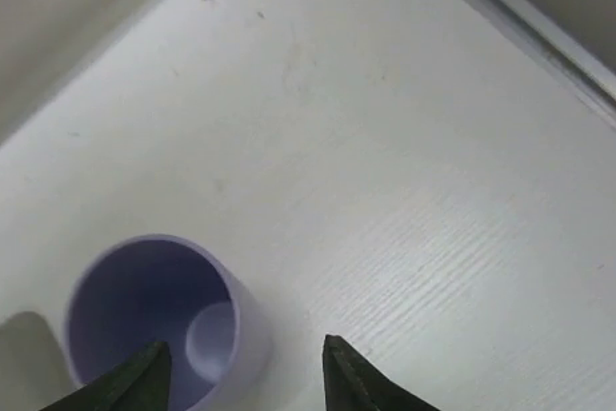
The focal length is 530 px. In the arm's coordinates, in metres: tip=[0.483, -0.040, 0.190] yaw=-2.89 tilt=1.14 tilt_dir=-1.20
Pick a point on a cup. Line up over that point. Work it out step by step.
Cup: pixel (162, 319)
Where the gripper would land: (329, 381)
Error right in the picture: about -0.087 m
Error up in the picture: about 0.034 m
Picture right, in the arm's axes = (cos(yaw), sin(yaw)) = (cos(-2.89), sin(-2.89)) = (-0.969, -0.249)
Picture up, in the arm's axes = (-sin(yaw), cos(yaw)) = (0.249, -0.969)
Move = error right * picture right + error up * picture up = -0.087 * (-0.969, -0.249) + 0.034 * (0.249, -0.969) = (0.093, -0.011) m
Target = tip + move = (0.483, -0.040) + (0.093, -0.011) = (0.576, -0.051) m
Distance to move = sqrt(0.093^2 + (-0.011)^2) = 0.094 m
Lined up before the move (within 0.02 m)? 0.094 >= 0.02, so no
